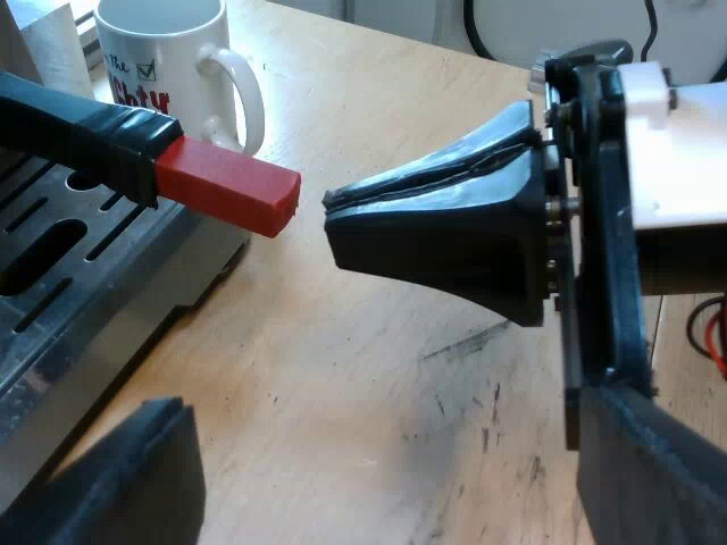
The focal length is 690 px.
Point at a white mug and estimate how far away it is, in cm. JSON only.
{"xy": [165, 48], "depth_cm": 41.7}
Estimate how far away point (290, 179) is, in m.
0.235
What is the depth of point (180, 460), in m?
0.109
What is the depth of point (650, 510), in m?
0.094
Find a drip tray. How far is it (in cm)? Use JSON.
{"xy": [97, 266], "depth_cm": 33.0}
